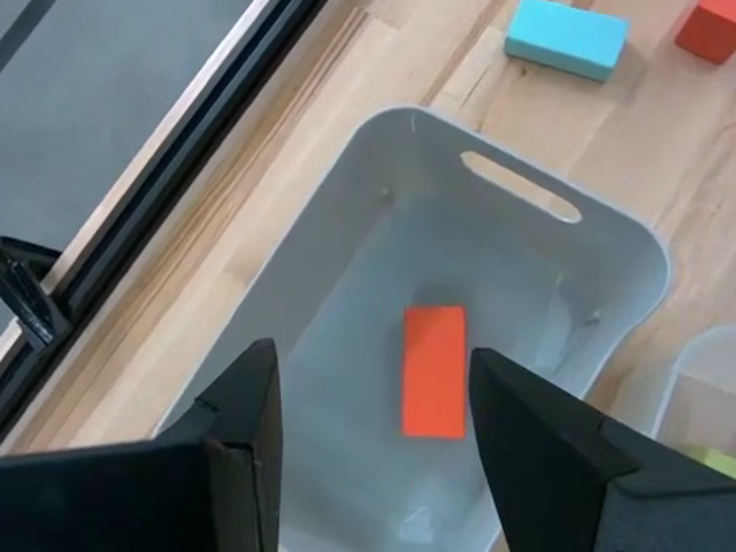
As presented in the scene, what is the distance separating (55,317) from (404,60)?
0.252 m

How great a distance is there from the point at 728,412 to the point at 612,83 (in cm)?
18.1

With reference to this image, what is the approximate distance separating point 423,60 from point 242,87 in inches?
4.29

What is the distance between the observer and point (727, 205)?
269mm

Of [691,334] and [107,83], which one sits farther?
[107,83]

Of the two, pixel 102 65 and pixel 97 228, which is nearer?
pixel 97 228

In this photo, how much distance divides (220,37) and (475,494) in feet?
4.621

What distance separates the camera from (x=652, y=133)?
28.2 centimetres

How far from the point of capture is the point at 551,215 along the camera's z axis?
235 millimetres

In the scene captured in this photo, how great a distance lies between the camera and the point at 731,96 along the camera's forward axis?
0.916ft

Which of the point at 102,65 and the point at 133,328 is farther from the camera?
the point at 102,65

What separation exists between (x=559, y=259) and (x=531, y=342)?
0.045m

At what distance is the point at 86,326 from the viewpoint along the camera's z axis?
1.019ft

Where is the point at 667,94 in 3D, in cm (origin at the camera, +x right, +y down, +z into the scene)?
(16.3, -9.9, 28.5)

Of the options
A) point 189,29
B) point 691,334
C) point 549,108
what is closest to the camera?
point 691,334

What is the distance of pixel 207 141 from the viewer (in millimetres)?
311

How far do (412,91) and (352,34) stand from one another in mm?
55

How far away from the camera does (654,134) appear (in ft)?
0.925

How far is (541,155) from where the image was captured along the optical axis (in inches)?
11.42

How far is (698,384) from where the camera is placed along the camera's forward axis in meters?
0.242

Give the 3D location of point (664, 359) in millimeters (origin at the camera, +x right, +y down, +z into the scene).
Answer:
(147, 41, 257)

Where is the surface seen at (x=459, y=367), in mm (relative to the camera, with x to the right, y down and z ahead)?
(43, 43, 245)

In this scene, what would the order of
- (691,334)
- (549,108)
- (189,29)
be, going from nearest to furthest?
(691,334), (549,108), (189,29)
